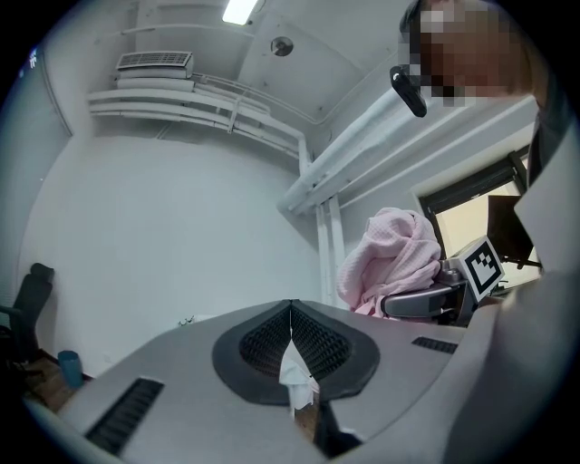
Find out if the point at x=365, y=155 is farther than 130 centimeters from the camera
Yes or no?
no

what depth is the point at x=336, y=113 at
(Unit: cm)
128.4 centimeters

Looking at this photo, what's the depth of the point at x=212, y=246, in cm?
103.0 centimeters

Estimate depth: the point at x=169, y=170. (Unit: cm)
98.4 centimeters

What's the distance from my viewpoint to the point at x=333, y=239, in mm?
1086 millimeters

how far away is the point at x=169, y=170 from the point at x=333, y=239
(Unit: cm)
162.8 centimeters

